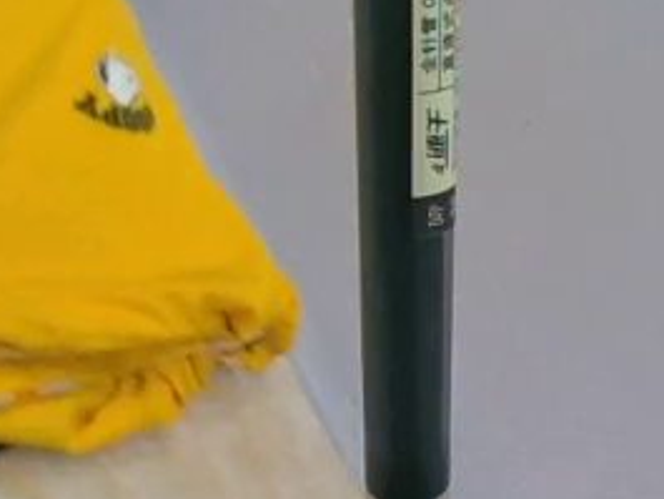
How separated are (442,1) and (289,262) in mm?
604

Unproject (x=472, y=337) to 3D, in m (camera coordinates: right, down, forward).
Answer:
(0.085, 0.053, 0.650)

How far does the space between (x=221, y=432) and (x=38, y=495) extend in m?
0.139

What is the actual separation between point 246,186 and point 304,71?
0.081 m

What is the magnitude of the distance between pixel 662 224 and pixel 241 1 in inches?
11.47

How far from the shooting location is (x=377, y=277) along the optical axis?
4.25 inches

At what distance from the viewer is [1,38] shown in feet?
1.590

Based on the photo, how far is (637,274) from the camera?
1.996ft

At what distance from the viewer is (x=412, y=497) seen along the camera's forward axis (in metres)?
0.118

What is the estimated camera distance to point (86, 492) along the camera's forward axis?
1.518 ft

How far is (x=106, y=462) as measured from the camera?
0.482 meters

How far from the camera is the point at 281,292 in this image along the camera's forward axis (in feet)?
1.891

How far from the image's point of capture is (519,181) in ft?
2.079

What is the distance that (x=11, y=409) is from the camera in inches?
16.62

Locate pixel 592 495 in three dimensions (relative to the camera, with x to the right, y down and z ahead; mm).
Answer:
(156, 146, 626)

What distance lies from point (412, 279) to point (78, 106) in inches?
16.62

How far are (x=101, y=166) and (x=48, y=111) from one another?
31mm

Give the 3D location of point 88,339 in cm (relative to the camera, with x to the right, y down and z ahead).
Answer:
(-9.4, 3.6, 43.6)
